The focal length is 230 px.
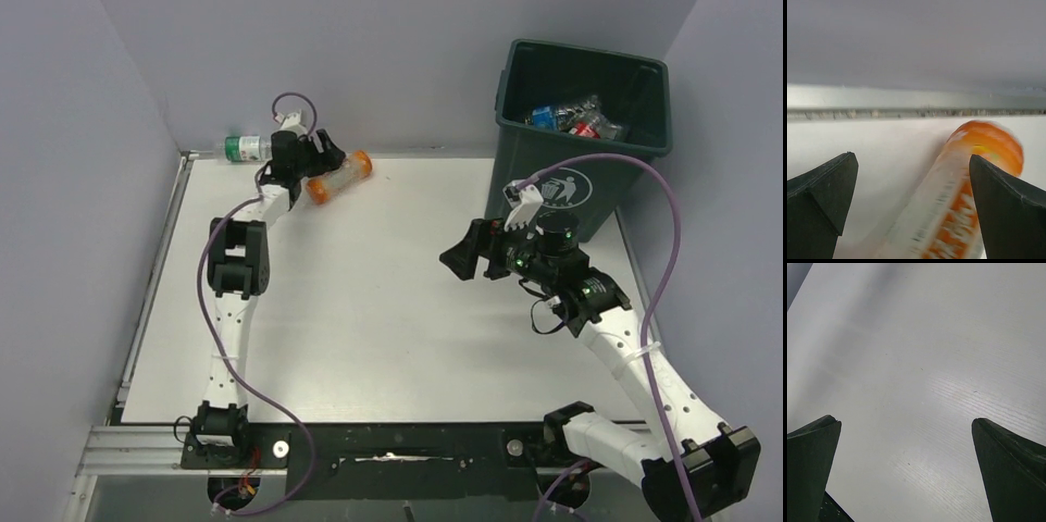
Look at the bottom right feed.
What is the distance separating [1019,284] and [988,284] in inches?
2.07

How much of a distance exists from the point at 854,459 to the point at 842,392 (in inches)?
5.83

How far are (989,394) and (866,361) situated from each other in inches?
10.41

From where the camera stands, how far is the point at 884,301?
514mm

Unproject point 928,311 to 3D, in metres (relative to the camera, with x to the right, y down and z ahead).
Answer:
(0.022, -0.159, 0.457)

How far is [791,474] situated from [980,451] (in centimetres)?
9.7

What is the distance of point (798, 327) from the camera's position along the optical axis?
63.2cm

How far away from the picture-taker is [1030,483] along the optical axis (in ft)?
0.26

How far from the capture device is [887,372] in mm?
464

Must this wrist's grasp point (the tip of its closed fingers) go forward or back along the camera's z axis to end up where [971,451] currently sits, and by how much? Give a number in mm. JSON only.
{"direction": "forward", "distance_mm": 210}

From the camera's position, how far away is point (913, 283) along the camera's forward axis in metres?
0.49

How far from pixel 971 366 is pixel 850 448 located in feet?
0.91

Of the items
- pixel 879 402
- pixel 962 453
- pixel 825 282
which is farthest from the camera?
pixel 825 282

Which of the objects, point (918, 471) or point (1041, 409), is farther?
point (918, 471)

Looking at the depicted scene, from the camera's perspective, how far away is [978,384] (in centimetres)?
38.0

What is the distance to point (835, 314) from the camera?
1.888ft

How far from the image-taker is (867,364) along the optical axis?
491mm

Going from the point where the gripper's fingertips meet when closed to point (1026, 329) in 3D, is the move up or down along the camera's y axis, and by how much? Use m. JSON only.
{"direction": "up", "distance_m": 0.116}

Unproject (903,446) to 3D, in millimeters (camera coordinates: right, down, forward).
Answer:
(-24, 95, 410)

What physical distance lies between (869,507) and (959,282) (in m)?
0.45

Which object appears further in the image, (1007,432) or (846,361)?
(846,361)

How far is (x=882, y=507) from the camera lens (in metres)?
0.40

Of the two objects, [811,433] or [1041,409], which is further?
[1041,409]

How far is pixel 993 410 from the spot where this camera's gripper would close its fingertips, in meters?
0.25

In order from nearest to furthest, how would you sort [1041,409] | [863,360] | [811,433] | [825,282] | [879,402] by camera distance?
[811,433] < [1041,409] < [879,402] < [863,360] < [825,282]

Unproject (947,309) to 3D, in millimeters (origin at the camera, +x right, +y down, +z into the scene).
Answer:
(58, -156, 439)

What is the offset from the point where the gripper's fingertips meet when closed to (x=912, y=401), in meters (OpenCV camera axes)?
(0.000, 0.000, 0.274)
